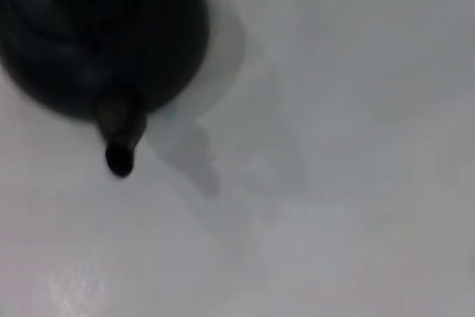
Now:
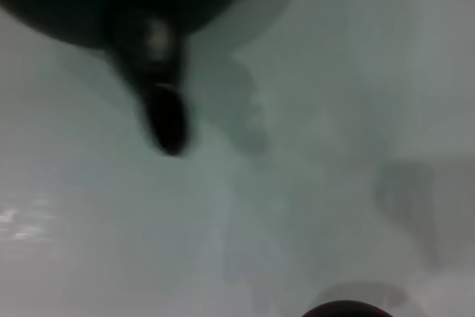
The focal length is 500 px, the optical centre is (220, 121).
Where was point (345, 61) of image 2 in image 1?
[279, 114]
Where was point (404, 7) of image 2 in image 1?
[320, 73]
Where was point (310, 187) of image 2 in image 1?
[255, 206]
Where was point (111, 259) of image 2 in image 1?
[114, 263]
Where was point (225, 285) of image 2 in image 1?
[194, 279]
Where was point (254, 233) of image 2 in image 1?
[215, 241]
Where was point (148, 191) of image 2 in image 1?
[140, 213]
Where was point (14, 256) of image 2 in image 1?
[47, 263]
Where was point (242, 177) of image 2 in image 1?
[206, 200]
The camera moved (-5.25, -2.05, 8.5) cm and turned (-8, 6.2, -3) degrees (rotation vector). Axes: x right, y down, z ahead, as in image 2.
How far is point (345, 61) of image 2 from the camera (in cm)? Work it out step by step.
Same point in image 1: (279, 114)
Lens distortion: small
Without the rotation = (279, 114) rotated by (8, -6.2, 3) degrees = (227, 46)
Parallax in x = 227 − 345 = -118 px
Pixels from centre = 227 − 220 = 7 px
Depth = (focal length × move right − pixels from centre × move ahead) / parallax = (500 × (-5.25) − 7 × 8.5) / (-118) = (-2625 − 59.5) / (-118) = -2684.5 / (-118) = 22.8 cm
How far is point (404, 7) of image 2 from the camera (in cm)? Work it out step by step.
Same point in image 1: (320, 73)
Lens distortion: small
Without the rotation = (320, 73) rotated by (8, -6.2, 3) degrees = (270, 6)
Parallax in x = 270 − 404 = -134 px
Pixels from centre = 270 − 220 = 50 px
Depth = (focal length × move right − pixels from centre × move ahead) / parallax = (500 × (-5.25) − 50 × 8.5) / (-134) = (-2625 − 425) / (-134) = -3050 / (-134) = 22.8 cm
